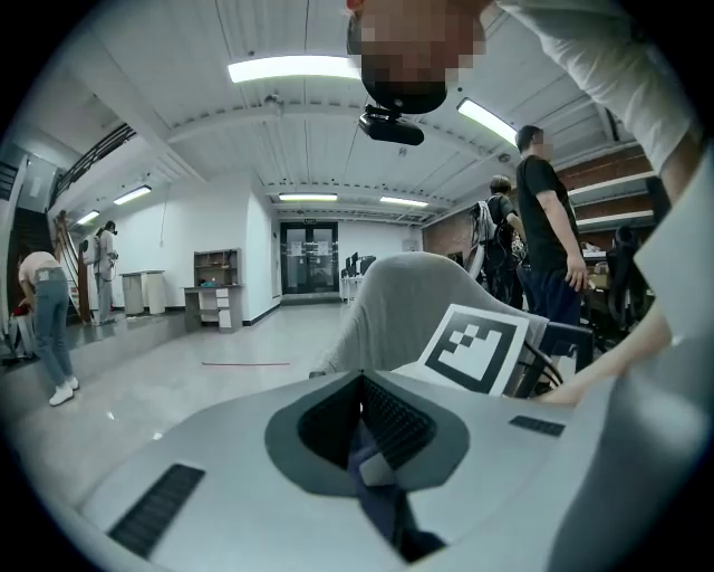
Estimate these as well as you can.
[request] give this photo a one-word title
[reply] workshop
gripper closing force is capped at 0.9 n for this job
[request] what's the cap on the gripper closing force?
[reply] the gripper closing force is capped at 0.9 n.
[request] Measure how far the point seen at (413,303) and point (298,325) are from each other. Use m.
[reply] 2.64 m
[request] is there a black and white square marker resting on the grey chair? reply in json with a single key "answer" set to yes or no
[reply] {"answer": "yes"}
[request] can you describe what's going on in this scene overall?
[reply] it's a fisheye view of a big indoor workspace with white walls, a pale shiny floor and long ceiling lights. several people are standing or bending around the room, and someone with a head-mounted device is leaning in close at the top. a grey covered chair sits in the middle, with a dark double door at the back.
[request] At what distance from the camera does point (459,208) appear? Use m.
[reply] 3.78 m
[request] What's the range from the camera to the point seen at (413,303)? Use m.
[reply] 0.38 m
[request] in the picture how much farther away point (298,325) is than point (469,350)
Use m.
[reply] 2.59 m
